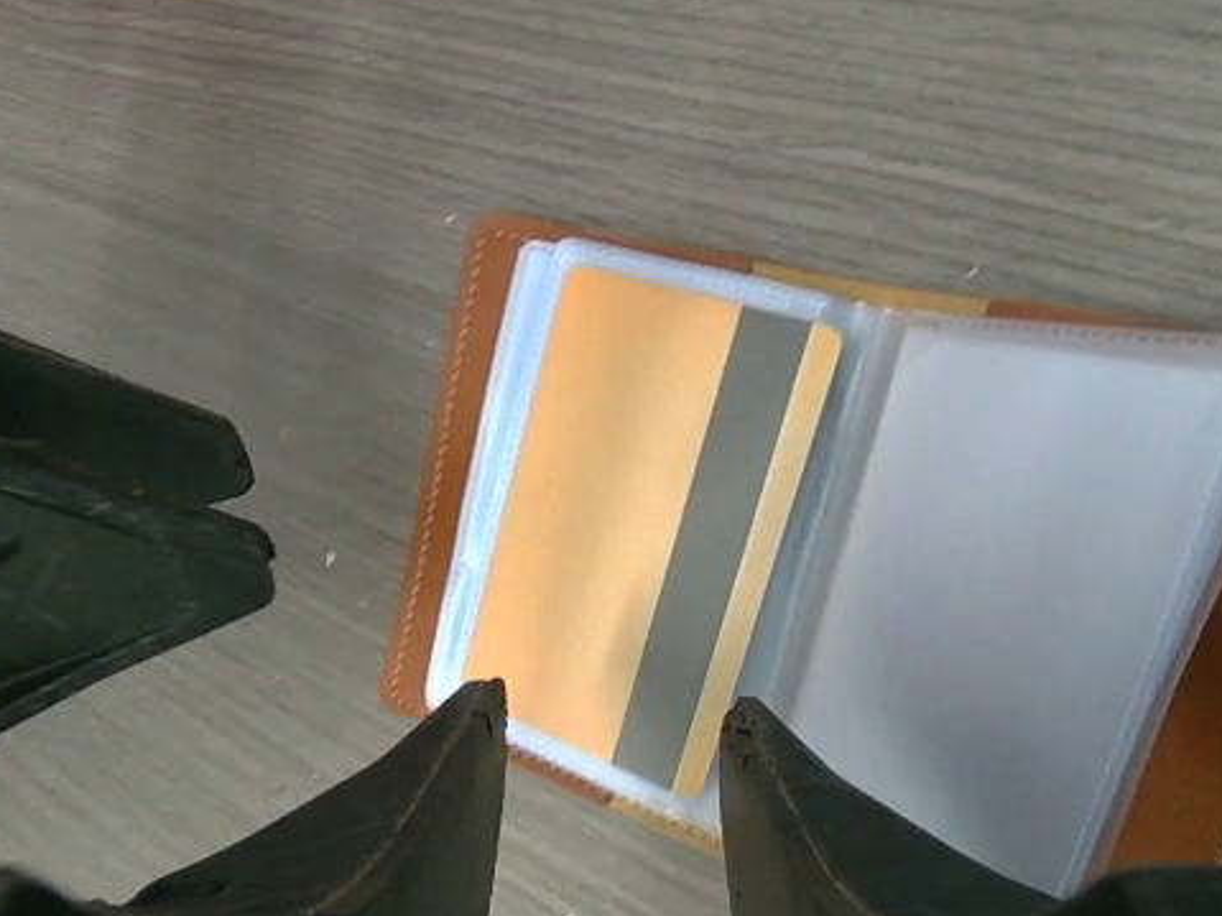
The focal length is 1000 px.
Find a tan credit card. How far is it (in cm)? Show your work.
Pixel: (677, 409)
Edges: (568, 743), (708, 297)
Size in the image = sqrt((708 - 568)^2 + (743 - 297)^2) = 467 px
True size: about 8.4 cm
Depth = focal length * true size / size in the image = 1000 * 8.4 / 467 = 18.0 cm
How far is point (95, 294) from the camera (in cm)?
25.6
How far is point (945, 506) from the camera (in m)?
0.157
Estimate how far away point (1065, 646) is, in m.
0.149
